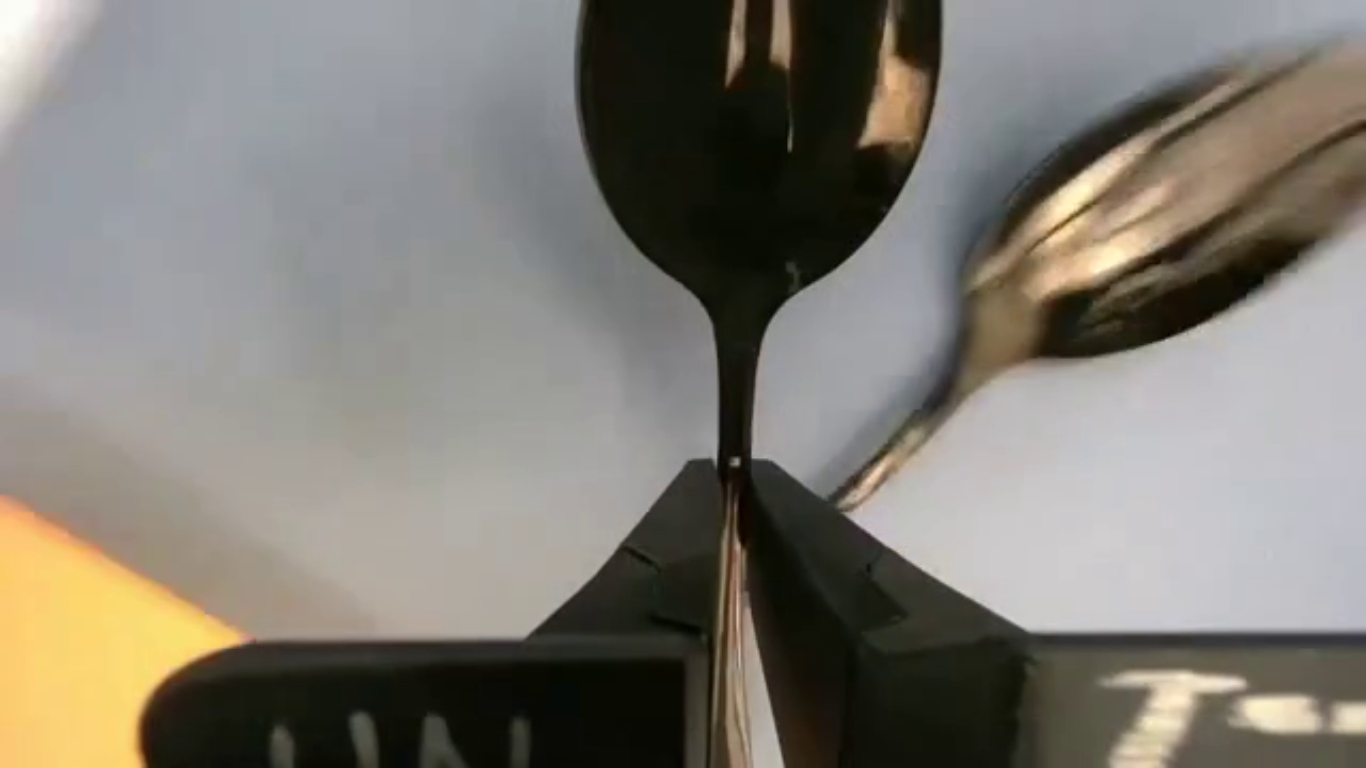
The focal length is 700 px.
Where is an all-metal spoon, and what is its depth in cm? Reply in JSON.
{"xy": [1174, 205], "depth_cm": 10.6}
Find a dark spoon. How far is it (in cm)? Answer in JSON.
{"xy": [756, 99], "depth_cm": 8.8}
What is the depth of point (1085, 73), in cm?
10.9
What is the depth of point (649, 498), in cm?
14.1
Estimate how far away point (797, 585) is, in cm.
7.6
